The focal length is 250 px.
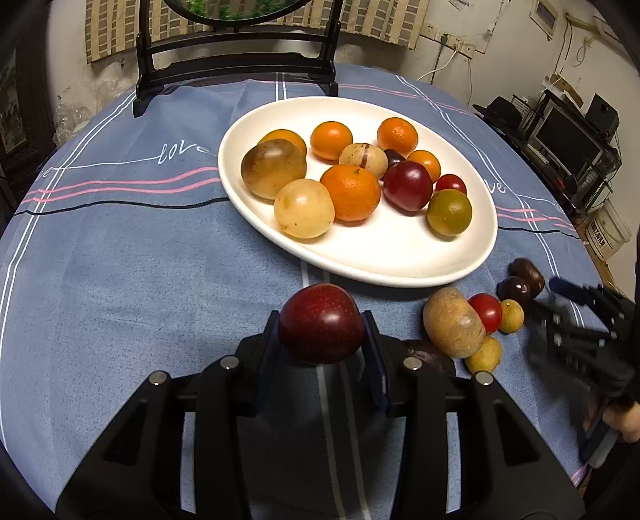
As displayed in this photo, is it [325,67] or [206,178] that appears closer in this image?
[206,178]

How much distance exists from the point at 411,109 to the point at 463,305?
0.391 meters

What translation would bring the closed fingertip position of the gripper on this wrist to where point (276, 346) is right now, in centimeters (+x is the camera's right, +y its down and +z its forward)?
(-1.9, 0.5, -3.1)

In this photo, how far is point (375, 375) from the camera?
0.267 ft

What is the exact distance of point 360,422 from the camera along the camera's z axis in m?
0.108

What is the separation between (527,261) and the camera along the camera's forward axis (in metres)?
0.173

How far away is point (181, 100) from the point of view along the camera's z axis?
0.939 feet

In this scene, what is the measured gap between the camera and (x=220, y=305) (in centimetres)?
13.3

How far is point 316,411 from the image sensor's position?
0.109m

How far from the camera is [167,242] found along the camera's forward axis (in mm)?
149

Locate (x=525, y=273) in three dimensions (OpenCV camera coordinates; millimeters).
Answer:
(189, 18, 168)

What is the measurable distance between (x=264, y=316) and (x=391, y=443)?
0.342 feet

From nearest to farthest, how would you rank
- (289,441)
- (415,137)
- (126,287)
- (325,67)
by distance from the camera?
(289,441) < (126,287) < (415,137) < (325,67)

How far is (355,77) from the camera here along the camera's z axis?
1.409 ft

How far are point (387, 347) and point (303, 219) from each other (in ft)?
0.279

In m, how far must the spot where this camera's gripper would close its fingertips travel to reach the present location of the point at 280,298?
0.028

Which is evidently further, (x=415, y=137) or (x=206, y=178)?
(x=415, y=137)

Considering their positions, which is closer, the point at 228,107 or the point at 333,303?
the point at 333,303

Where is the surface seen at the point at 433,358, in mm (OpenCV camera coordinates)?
(61, 56, 113)

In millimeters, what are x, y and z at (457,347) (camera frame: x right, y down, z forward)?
(75, 51, 112)

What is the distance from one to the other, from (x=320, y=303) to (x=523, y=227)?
29.5 centimetres

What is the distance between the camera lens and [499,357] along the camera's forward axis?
4.66 inches

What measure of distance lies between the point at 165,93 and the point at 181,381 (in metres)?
0.483

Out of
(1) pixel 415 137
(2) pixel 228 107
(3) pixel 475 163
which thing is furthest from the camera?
(3) pixel 475 163

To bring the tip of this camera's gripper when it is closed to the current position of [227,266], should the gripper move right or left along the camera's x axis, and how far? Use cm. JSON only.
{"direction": "left", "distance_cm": 5.9}

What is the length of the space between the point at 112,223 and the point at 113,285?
59 mm

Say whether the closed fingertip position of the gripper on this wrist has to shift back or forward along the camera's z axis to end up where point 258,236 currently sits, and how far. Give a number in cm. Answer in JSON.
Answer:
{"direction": "forward", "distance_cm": 3.3}
